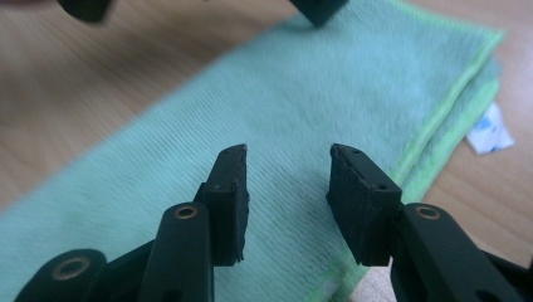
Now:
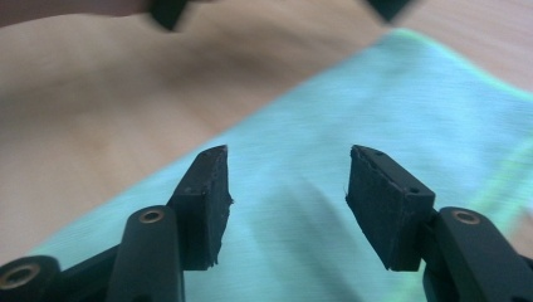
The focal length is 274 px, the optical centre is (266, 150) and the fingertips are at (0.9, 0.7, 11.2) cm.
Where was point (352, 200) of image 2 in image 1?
[331, 198]
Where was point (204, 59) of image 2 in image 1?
[148, 46]
